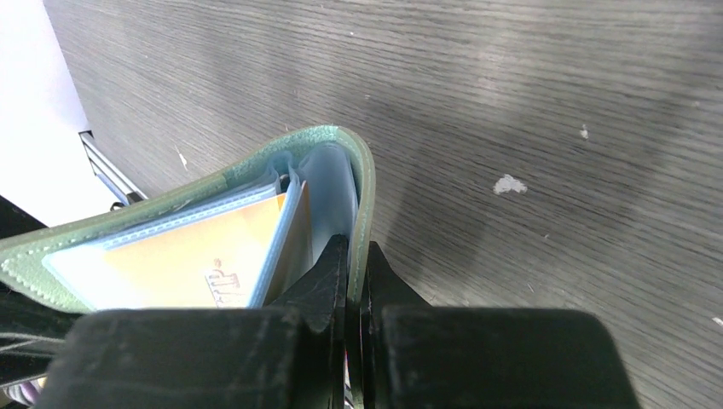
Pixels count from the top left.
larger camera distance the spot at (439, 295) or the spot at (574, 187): The spot at (439, 295)
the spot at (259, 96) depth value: 20 cm
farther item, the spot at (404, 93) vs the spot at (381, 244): The spot at (381, 244)
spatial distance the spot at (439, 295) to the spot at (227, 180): 10 cm
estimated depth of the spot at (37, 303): 11 cm
